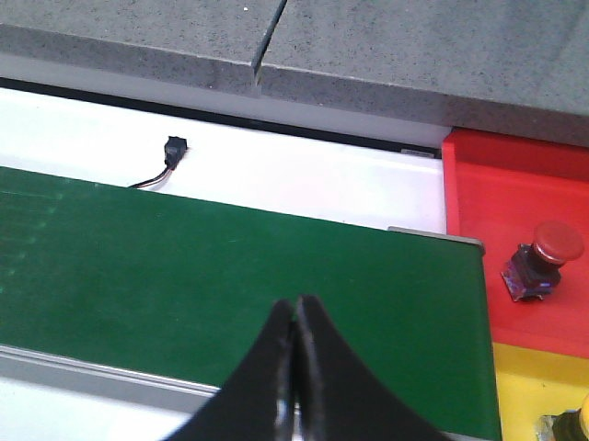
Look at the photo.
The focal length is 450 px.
Suppose another picture is butted against this photo's right edge. Is the red button located at (559,245) nearer that shared border than the opposite edge?

yes

Measuring x from the photo's centre, increasing to the left, is the red button located at (559,245)'s horizontal error positive or negative?

negative

If the photo were rotated a quarter turn clockwise, would the yellow tray located at (538,383) end up nearer the top or bottom?

bottom

Which side of the image centre is crowded by the yellow tray located at (538,383), right or left?

right

